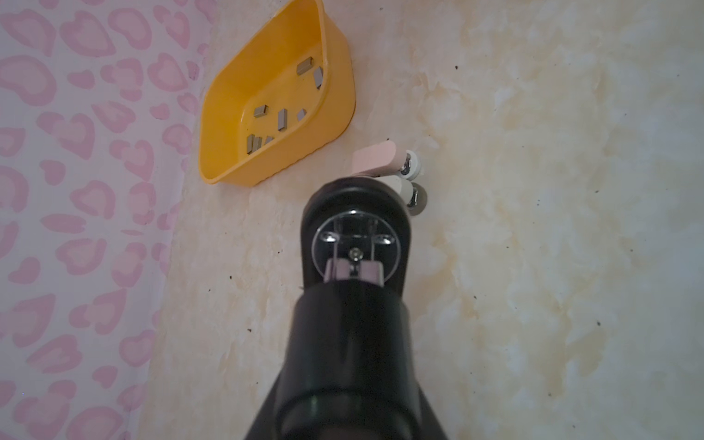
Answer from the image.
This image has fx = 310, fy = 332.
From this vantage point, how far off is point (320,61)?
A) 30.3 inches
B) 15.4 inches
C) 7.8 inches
B
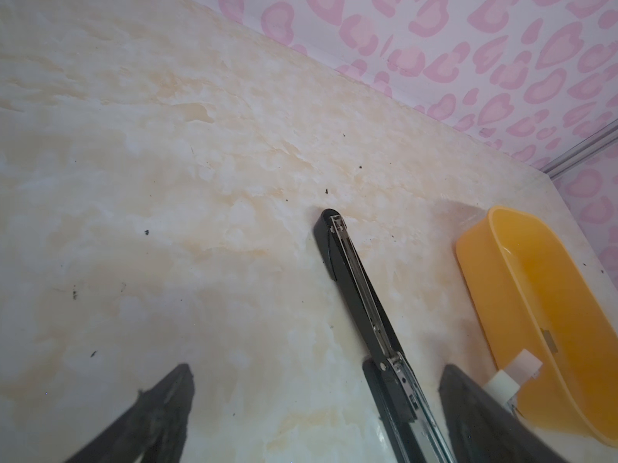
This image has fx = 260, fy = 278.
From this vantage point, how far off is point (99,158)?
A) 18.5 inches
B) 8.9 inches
B
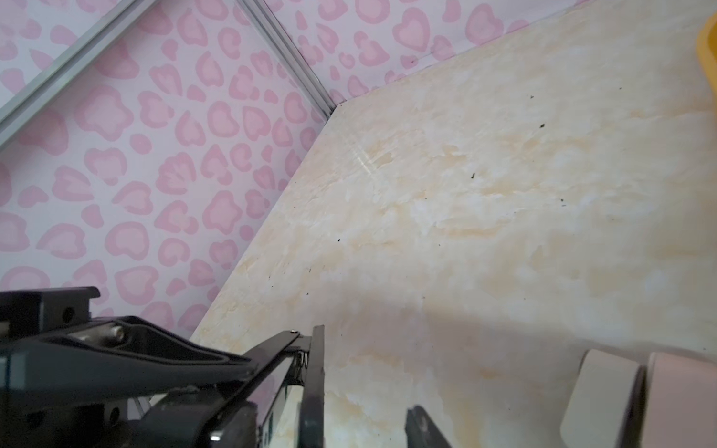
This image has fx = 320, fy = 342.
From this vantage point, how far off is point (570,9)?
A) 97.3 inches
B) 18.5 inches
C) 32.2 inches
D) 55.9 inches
B
